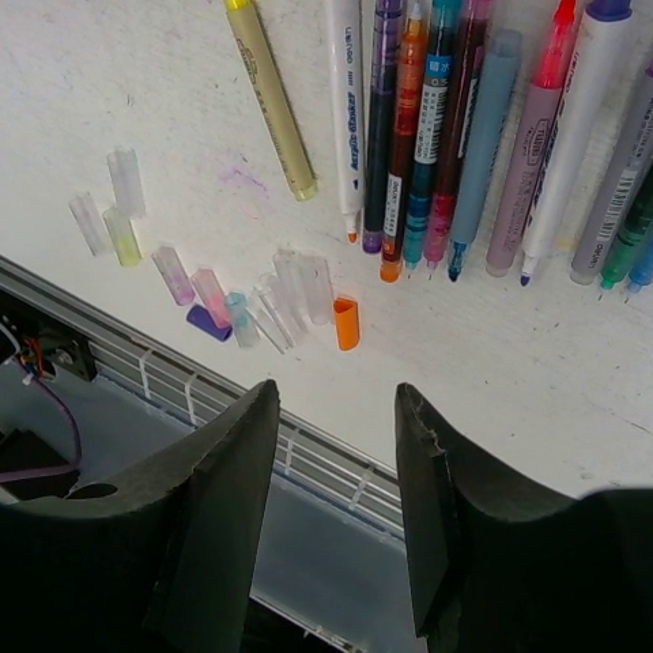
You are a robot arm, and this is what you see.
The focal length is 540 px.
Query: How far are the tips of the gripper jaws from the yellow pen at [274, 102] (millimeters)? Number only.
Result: 135
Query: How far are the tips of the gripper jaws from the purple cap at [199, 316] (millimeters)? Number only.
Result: 232
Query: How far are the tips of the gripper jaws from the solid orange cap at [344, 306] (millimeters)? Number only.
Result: 147
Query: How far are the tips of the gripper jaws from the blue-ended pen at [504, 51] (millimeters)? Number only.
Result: 123
